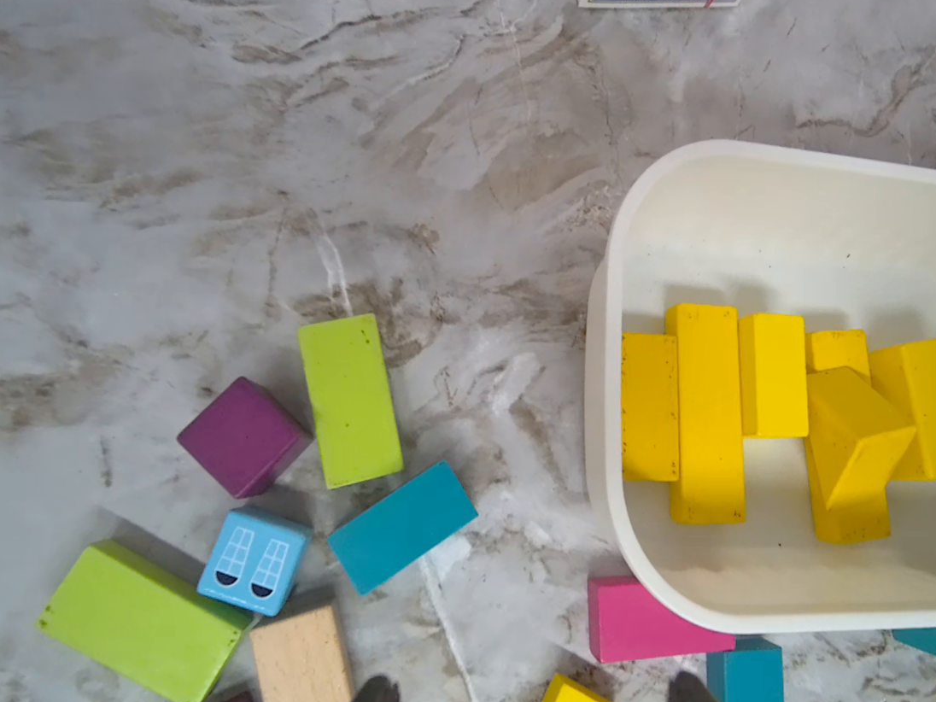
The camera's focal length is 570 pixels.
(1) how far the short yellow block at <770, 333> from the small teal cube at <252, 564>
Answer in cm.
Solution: 21.7
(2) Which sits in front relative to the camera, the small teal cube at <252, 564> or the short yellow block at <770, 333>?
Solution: small teal cube
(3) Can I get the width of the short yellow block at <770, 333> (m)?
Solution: 0.027
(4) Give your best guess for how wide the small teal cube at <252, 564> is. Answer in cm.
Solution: 2.8
